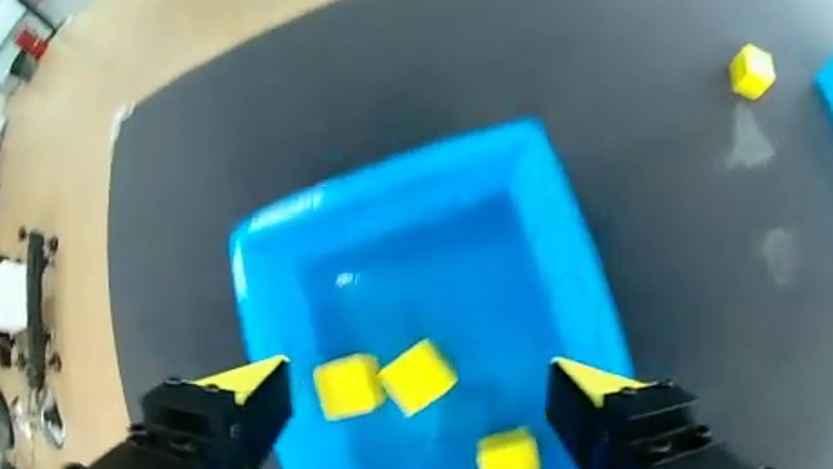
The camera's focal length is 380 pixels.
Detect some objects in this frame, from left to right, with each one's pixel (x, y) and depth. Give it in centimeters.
1. yellow cube: [348, 386], 19.5 cm
2. yellow cube: [421, 375], 19.2 cm

